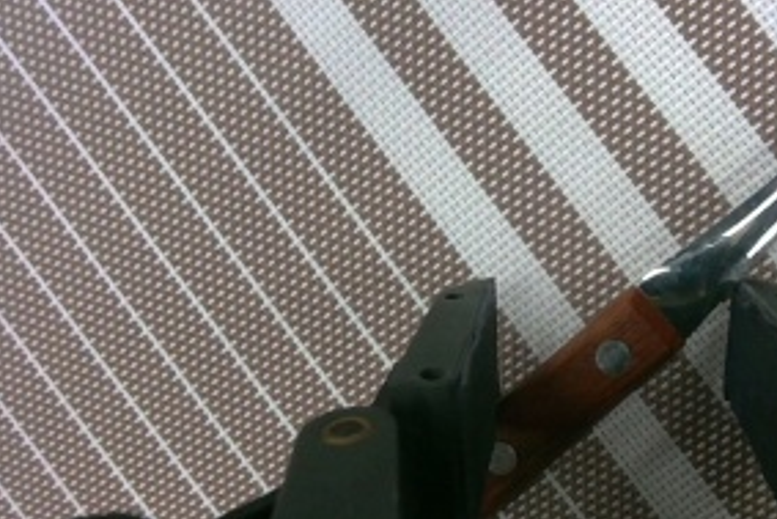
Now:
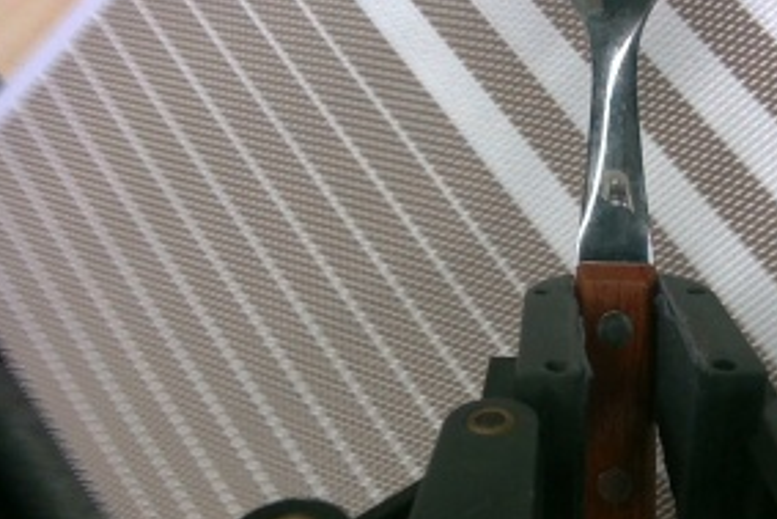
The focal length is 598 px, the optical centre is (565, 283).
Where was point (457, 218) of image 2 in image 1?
[309, 166]
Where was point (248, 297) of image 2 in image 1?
[42, 258]
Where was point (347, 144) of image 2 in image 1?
[165, 63]
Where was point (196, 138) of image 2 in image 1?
out of view
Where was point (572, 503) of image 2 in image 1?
on the gripper
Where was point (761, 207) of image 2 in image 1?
[680, 167]
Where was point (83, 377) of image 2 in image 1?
out of view
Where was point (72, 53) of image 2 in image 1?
out of view
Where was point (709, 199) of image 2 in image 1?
[619, 154]
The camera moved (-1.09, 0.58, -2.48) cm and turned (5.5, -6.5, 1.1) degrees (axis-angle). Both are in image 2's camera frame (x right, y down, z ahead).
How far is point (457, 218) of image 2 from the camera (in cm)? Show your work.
In image 1: (309, 166)
Lens distortion: small
With the camera's turn undone = (309, 166) rotated by (-5.5, 6.5, -1.1) degrees = (387, 232)
Disparity in x = 387 - 457 = -70 px
Pixels from centre = 387 - 565 = -178 px
Depth = (focal length × move right - pixels from centre × move ahead) / disparity = (598 × (-1.09) - (-178) × (-2.48)) / (-70) = (-651.82 - 441.44) / (-70) = -1093.26 / (-70) = 15.6 cm
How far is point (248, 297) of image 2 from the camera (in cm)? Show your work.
In image 1: (42, 258)
Lens distortion: small
With the camera's turn undone = (42, 258) rotated by (-5.5, 6.5, -1.1) degrees = (151, 324)
Disparity in x = 151 - 248 = -97 px
Pixels from centre = 151 - 565 = -414 px
Depth = (focal length × move right - pixels from centre × move ahead) / disparity = (598 × (-1.09) - (-414) × (-2.48)) / (-97) = (-651.82 - 1026.72) / (-97) = -1678.54 / (-97) = 17.3 cm
